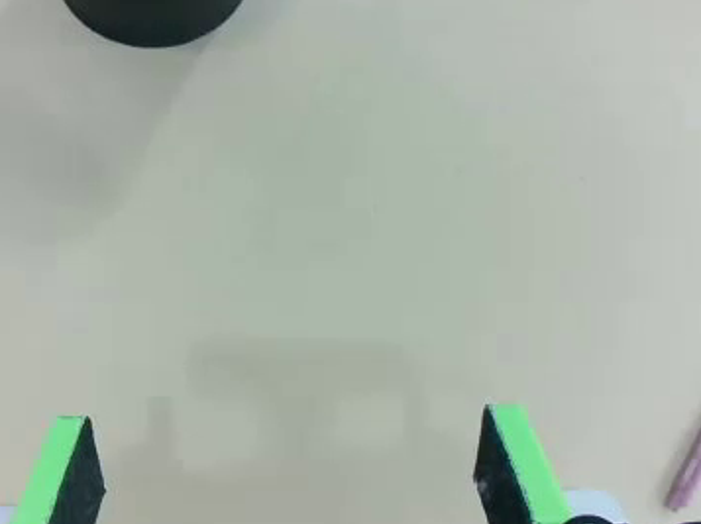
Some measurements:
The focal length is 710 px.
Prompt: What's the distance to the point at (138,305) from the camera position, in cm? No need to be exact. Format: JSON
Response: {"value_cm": 25}

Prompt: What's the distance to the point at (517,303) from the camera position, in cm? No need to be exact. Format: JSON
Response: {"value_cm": 29}

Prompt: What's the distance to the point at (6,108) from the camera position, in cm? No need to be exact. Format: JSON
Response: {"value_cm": 25}

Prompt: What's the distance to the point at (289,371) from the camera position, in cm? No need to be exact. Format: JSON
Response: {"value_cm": 27}

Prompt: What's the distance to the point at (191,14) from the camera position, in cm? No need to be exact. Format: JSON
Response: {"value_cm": 25}

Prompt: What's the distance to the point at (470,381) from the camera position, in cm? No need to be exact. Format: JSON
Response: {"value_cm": 28}

